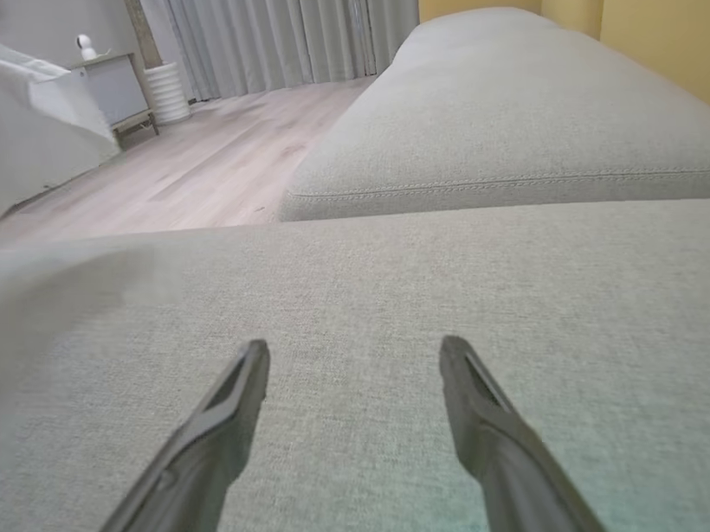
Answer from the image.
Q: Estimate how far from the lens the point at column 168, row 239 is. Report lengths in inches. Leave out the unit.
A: 14.4
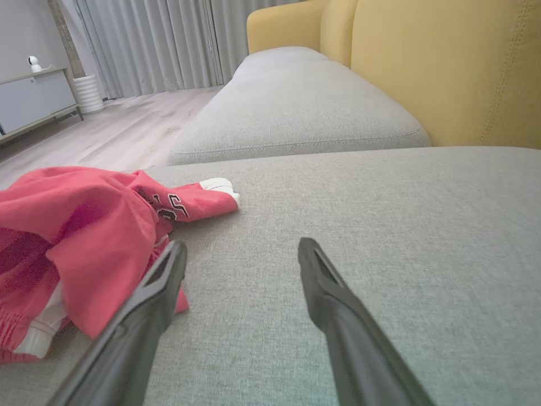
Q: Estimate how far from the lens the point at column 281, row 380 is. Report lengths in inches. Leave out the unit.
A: 5.4
